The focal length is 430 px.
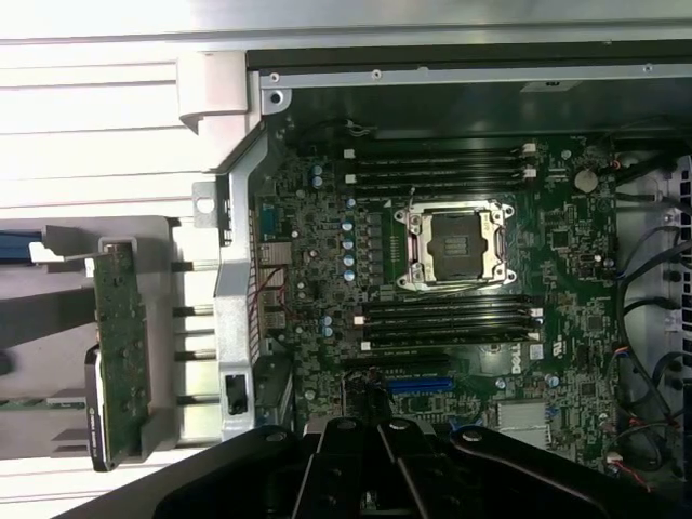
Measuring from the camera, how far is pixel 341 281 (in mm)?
359

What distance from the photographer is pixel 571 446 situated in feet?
1.216

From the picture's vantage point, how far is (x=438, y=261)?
0.358 meters

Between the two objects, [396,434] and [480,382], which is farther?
[480,382]

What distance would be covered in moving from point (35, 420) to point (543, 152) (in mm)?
496

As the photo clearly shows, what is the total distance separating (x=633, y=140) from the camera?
37.1 centimetres

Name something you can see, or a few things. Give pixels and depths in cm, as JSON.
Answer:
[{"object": "motherboard", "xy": [454, 282], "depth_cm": 35.9}, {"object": "gpu", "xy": [120, 334], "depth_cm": 31.4}]

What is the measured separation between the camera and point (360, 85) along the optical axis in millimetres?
210

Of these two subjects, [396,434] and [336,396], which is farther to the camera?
[336,396]

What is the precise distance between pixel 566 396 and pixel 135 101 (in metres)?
0.455

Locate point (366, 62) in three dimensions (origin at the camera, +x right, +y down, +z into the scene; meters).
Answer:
(0.010, -0.099, 0.207)

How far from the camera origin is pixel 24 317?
272mm

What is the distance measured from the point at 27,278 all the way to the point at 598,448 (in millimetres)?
519

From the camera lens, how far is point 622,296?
36.1cm

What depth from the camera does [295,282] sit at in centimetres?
35.6

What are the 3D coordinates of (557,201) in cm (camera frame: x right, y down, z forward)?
(18.2, -5.4, 36.3)

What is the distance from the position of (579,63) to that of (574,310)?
0.225 meters

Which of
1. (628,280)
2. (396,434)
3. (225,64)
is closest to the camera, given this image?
(396,434)
